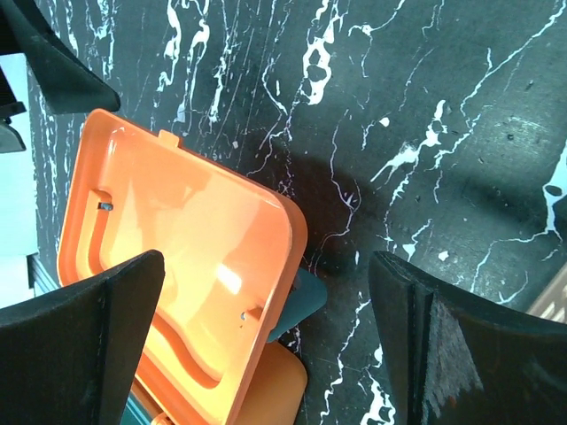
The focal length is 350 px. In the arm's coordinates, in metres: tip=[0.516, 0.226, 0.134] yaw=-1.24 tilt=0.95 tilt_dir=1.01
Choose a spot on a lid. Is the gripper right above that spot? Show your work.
Lid: pixel (231, 238)
Going straight down, the gripper lands at: (294, 245)
Offset right in the picture ≈ -0.059 m
Offset up in the picture ≈ -0.011 m, ignoring height (the point only appears above the landing spot because of the viewpoint)
Picture right, in the arm's axes = (cos(yaw), sin(yaw)) = (cos(-1.24), sin(-1.24)) = (0.325, -0.946)
Picture up, in the arm's axes = (-sin(yaw), cos(yaw)) = (0.946, 0.325)
Move = offset right × picture right + offset up × picture up = -0.059 × (0.325, -0.946) + (-0.011) × (0.946, 0.325) = (-0.030, 0.052) m
New position = tip + move = (0.516, 0.226) + (-0.030, 0.052) = (0.486, 0.278) m
Distance to move = √((-0.030)² + 0.052²) = 0.060 m
Lined up (within 0.02 m)? 0.060 ≥ 0.02, so no
